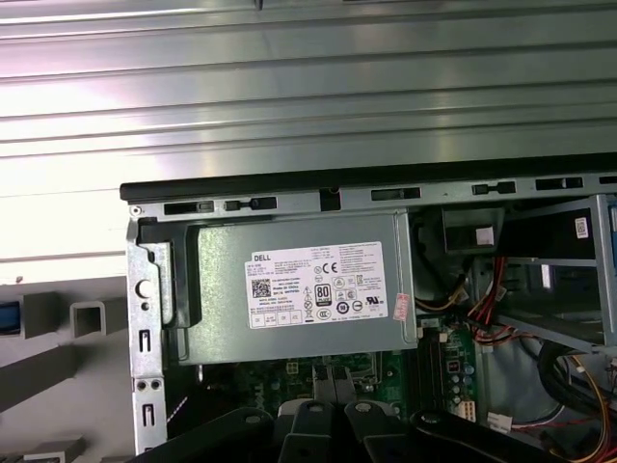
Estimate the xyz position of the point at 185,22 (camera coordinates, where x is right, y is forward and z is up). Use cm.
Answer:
(-12.5, 38.2, 21.6)

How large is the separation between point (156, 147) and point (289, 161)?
13.3cm

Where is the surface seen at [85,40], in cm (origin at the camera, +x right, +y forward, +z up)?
(-22.5, 38.0, 19.8)

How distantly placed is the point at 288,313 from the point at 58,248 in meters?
0.284

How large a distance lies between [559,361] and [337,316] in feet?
0.854

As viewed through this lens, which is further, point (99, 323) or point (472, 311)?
point (99, 323)

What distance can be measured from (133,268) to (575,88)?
0.444 meters

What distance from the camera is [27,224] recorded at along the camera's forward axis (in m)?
0.371

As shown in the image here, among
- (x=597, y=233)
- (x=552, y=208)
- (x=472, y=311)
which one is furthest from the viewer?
(x=472, y=311)

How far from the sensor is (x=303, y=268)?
0.701 feet

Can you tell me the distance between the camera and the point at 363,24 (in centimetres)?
38.5

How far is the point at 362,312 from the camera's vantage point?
213 millimetres

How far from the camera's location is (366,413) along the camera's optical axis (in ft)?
0.345

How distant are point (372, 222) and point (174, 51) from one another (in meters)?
0.298

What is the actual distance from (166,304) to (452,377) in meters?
0.265

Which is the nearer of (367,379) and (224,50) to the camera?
(367,379)

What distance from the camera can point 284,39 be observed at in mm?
383

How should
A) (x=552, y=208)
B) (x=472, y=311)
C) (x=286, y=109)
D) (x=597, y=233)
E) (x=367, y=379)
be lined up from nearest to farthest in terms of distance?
(x=597, y=233) → (x=552, y=208) → (x=472, y=311) → (x=367, y=379) → (x=286, y=109)

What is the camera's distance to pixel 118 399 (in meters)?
0.359

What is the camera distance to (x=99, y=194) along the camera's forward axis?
1.224ft

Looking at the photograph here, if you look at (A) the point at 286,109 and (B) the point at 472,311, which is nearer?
(B) the point at 472,311

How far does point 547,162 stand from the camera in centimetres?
20.9

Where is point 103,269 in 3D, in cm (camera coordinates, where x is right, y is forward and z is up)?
(-20.0, 36.9, -3.2)
